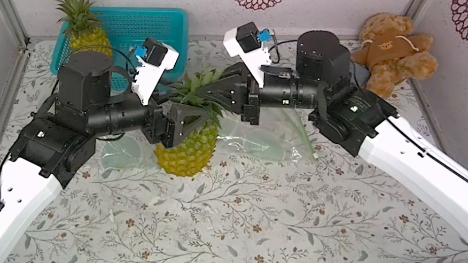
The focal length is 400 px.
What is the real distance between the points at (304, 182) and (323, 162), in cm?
7.8
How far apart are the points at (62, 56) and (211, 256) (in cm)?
63.4
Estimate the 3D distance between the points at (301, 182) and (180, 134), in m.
0.473
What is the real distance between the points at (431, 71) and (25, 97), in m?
1.054
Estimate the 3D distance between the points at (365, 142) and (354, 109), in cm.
4.5
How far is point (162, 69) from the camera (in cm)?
58.0
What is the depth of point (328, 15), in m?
1.237
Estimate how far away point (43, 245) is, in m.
0.848
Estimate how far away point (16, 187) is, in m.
0.458
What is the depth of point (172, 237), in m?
0.858
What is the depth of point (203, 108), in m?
0.624
